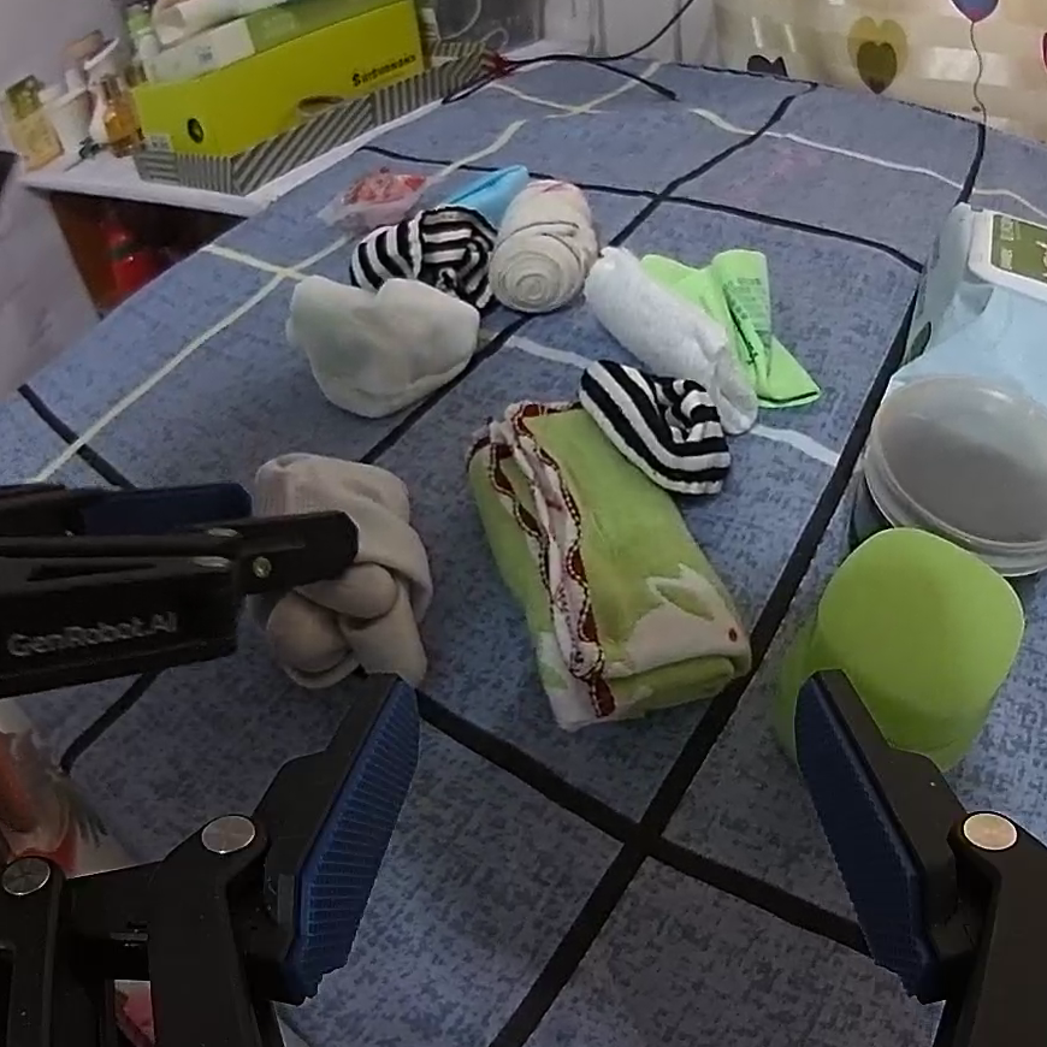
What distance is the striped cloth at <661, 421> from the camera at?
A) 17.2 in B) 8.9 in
B
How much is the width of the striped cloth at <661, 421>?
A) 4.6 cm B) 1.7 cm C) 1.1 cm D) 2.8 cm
A
